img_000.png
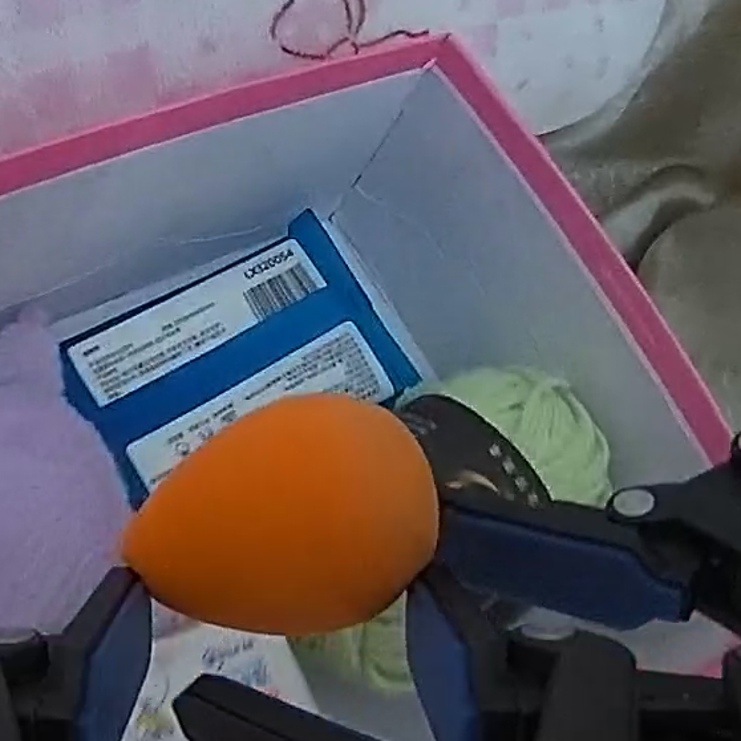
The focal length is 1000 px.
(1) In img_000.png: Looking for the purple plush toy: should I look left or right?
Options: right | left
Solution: left
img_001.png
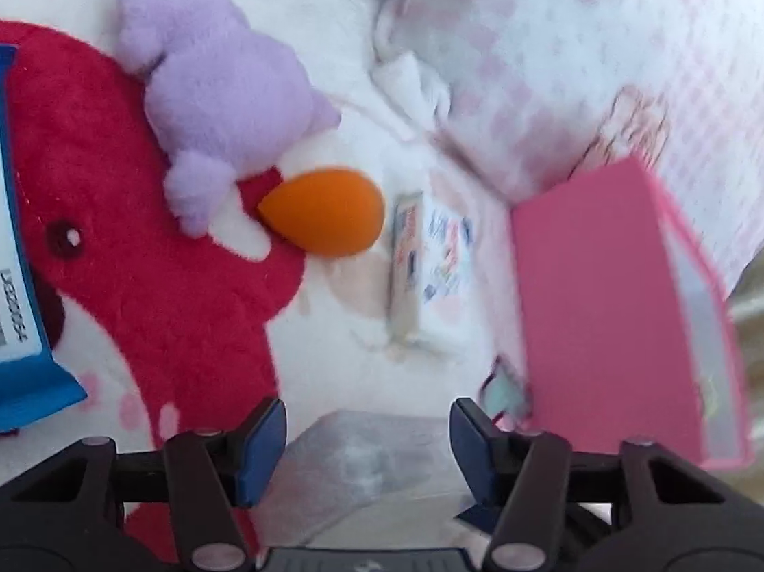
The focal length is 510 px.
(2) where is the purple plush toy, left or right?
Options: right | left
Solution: left
